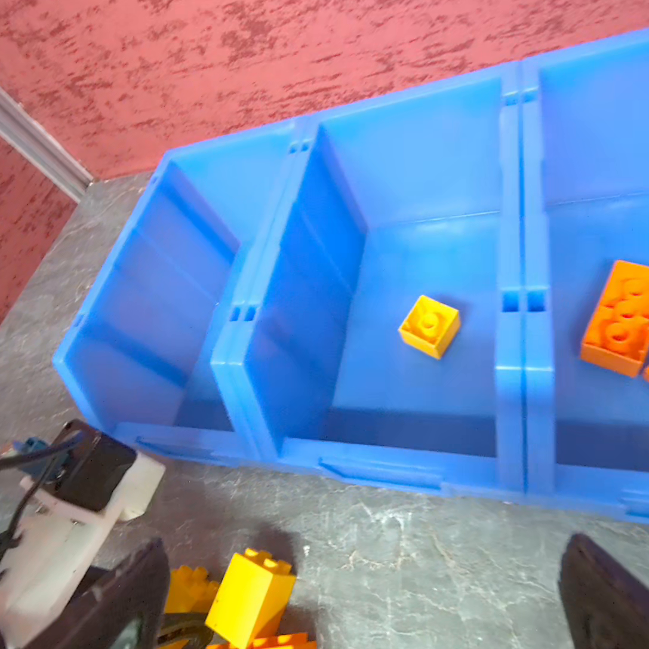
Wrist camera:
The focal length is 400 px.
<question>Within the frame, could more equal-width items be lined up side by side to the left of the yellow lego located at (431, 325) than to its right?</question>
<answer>yes</answer>
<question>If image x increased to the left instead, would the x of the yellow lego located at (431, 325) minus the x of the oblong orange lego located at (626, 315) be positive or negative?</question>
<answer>positive</answer>
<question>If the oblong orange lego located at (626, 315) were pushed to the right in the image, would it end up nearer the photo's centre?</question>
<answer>no</answer>
